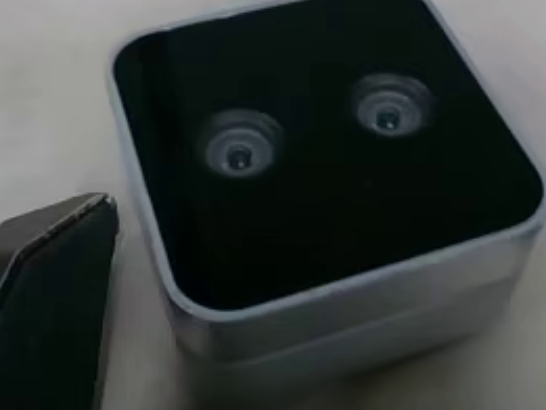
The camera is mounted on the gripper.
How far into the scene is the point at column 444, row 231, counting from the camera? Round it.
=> 9cm
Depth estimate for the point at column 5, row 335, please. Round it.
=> 7cm
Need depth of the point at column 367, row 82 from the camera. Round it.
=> 10cm
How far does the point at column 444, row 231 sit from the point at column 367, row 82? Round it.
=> 2cm
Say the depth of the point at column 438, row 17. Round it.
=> 11cm
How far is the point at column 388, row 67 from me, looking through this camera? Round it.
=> 10cm
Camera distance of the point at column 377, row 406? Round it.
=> 10cm
